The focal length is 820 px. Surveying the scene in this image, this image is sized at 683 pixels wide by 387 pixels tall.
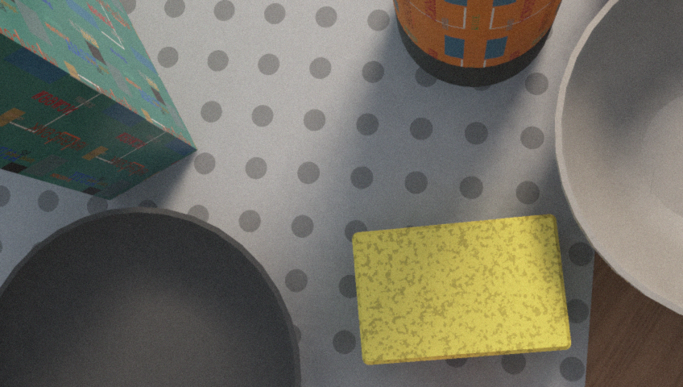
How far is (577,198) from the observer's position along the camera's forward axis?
0.408 m

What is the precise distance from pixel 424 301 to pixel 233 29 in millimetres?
198

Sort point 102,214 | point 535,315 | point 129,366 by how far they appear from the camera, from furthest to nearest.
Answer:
1. point 129,366
2. point 102,214
3. point 535,315

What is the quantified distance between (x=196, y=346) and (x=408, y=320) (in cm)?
12.6

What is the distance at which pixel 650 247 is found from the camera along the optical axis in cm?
42.6

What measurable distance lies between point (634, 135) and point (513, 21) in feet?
0.415

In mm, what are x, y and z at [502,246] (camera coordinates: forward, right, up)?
(414, 81, -27)

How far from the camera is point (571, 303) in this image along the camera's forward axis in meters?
0.442

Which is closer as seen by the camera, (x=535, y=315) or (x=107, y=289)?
(x=535, y=315)

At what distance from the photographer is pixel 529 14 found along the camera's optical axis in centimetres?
35.9

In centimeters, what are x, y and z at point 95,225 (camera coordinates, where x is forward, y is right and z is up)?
(44.0, -13.2, -1.7)

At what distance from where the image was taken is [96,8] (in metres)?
0.422

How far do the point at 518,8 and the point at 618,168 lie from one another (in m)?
0.138

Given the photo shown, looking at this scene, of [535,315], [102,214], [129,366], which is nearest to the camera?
[535,315]

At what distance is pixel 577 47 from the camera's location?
1.271ft

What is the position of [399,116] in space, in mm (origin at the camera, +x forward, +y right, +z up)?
(467, 33, 44)

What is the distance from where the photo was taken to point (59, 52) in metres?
0.318

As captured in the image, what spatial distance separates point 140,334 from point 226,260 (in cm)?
7.2

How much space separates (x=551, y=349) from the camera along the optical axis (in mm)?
406

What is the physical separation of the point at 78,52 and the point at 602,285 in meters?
0.291

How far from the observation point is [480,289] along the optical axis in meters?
0.413

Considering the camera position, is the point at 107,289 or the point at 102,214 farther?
the point at 107,289
